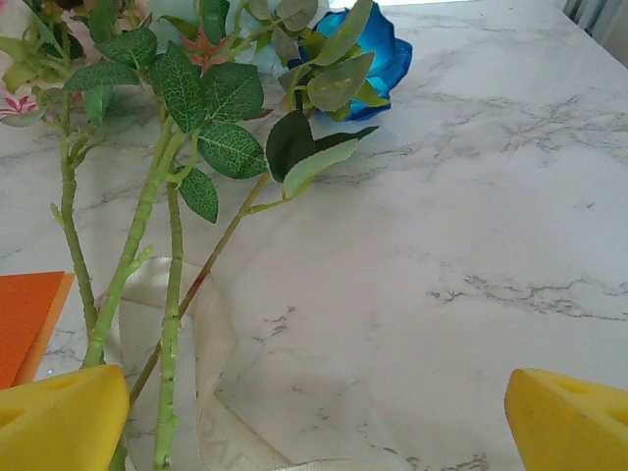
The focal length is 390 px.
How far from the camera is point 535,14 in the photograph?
0.371 meters

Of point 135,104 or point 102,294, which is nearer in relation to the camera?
point 102,294

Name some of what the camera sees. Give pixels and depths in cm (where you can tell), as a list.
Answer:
- stems (228, 234): 20.0 cm
- blue bloom (378, 54)
- cream ribbon (211, 343): 16.6 cm

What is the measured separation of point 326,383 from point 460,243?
0.099 meters

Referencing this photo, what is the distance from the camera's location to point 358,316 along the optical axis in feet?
0.566

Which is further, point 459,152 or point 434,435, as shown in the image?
point 459,152

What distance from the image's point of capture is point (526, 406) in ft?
0.281

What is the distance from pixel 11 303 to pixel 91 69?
0.127 metres

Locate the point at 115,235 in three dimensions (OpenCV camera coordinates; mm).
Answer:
(-107, -2, 207)

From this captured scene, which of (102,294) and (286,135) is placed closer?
(102,294)

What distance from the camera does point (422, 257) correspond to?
192 mm

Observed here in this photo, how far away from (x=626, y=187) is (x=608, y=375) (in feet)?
0.403

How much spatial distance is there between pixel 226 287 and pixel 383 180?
0.360ft

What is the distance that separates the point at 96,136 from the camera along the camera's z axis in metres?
0.262

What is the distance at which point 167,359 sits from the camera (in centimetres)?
14.5

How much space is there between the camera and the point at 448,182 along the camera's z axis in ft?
0.741

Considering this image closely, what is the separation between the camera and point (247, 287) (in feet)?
0.604

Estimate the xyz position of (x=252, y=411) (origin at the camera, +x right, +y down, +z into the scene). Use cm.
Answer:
(-2.4, 6.7, 14.8)
